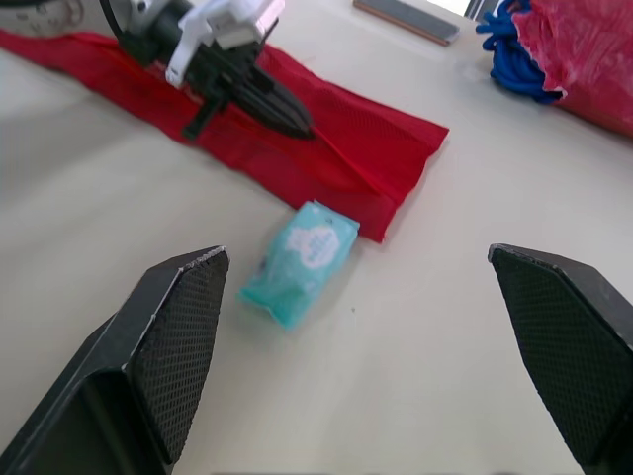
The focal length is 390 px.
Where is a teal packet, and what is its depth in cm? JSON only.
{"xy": [311, 247], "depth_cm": 24.7}
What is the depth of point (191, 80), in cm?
28.2
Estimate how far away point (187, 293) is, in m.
0.075
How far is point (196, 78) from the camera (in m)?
0.281
